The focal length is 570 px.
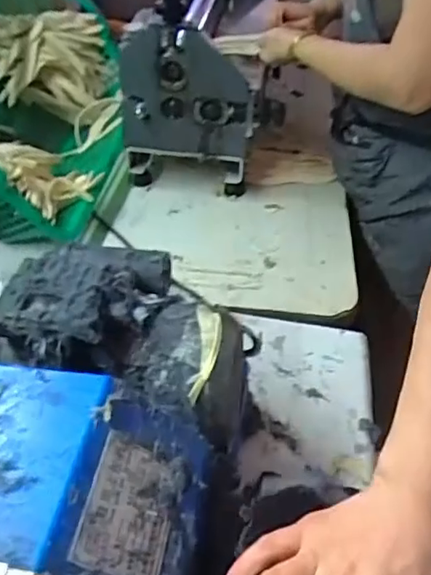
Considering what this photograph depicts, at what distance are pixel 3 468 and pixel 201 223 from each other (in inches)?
22.96

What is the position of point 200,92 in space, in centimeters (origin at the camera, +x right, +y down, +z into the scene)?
(-2.2, -27.8, 80.4)

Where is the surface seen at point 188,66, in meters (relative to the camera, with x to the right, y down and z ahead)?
(-0.038, -0.312, 0.793)

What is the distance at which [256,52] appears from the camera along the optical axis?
0.849 m

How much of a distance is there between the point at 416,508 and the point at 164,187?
2.136 ft

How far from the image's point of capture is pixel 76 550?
31.5 centimetres

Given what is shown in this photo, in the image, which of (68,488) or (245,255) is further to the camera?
(245,255)

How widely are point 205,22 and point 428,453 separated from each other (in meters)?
0.630

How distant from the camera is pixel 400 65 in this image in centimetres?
67.9

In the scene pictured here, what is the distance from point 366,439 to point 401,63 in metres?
0.445

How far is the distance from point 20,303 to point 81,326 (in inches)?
2.11

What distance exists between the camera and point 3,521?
12.38 inches

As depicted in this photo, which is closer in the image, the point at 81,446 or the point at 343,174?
the point at 81,446

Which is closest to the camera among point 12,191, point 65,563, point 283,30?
point 65,563

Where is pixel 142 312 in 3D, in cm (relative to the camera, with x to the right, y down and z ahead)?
(-6.0, 2.0, 46.9)

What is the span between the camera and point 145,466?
370mm

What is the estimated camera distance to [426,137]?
0.740m

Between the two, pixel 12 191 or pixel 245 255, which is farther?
pixel 245 255

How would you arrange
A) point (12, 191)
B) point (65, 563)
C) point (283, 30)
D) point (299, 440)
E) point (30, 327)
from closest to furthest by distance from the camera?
point (65, 563) < point (30, 327) < point (299, 440) < point (12, 191) < point (283, 30)

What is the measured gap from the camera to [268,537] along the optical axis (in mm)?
377

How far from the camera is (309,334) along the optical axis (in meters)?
0.721

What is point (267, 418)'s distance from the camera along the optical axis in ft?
2.084

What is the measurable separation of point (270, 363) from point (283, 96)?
2.446 feet
